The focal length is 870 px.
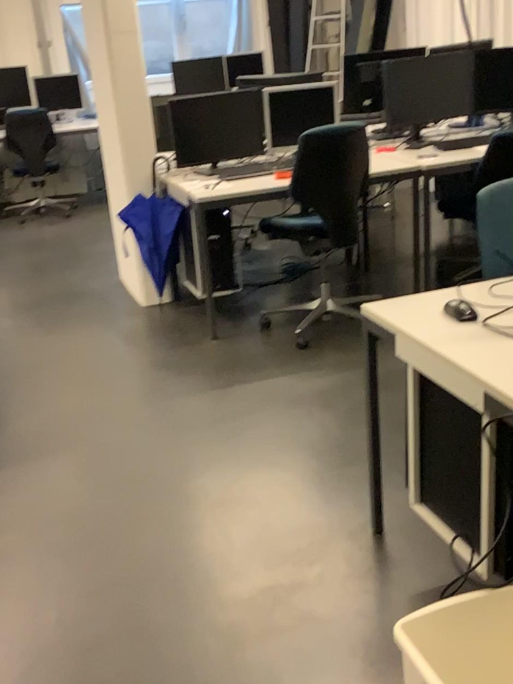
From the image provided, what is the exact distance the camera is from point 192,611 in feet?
7.79

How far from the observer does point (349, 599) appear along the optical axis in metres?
2.38

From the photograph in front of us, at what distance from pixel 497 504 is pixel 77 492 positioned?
5.11 ft

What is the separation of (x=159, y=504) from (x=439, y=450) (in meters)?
1.07

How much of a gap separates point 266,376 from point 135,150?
70.0 inches

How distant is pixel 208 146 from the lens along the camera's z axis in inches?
189

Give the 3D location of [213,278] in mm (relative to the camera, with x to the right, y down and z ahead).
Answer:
(-225, -332, 4529)

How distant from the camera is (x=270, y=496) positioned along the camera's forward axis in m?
2.91

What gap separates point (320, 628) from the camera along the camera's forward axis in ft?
7.48

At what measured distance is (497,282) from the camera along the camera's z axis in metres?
2.52

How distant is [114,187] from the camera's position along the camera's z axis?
4.94 metres

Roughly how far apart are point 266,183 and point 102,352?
1.18 m

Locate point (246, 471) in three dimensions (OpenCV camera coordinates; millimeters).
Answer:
(-37, 456, 3081)

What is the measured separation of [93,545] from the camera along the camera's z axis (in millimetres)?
2715

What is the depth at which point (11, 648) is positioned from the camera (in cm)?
230

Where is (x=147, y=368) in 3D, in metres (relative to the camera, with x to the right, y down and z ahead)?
(-0.51, 0.12, 4.07)

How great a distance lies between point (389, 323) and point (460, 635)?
2.55 feet
